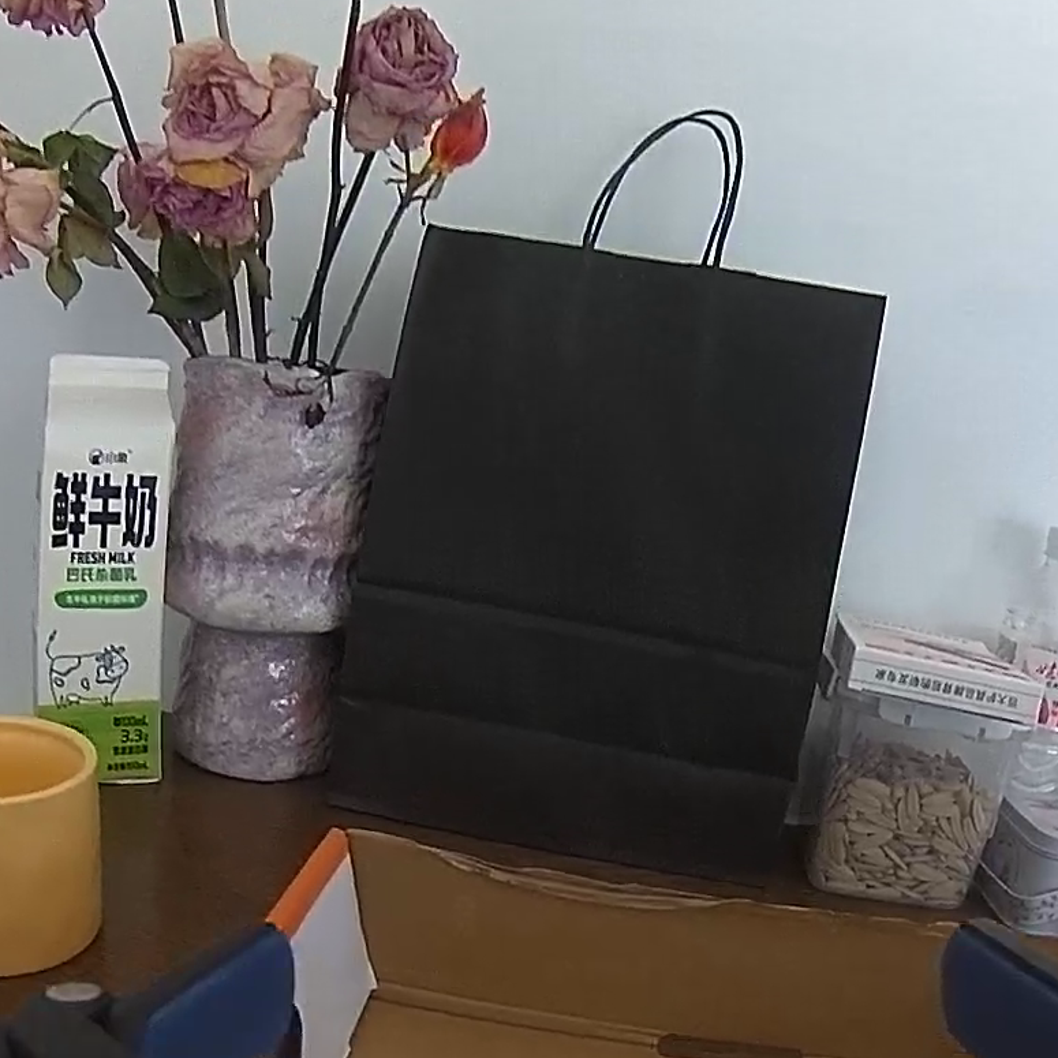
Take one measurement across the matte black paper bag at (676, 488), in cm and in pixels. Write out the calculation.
Real span: about 24.8 cm
Edge pixels: (384, 432), (845, 521)
Span in the image = sqrt((845 - 384)^2 + (521 - 432)^2) = 470 px
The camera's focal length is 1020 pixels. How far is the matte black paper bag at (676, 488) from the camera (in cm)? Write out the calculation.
Depth = focal length * real span / span in the image = 1020 * 24.8 / 470 = 53.8 cm
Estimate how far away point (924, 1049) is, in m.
0.389
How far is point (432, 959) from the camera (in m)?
0.381
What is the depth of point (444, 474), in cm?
53.0
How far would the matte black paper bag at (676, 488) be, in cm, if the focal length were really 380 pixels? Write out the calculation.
Depth = focal length * real span / span in the image = 380 * 24.8 / 470 = 20.1 cm
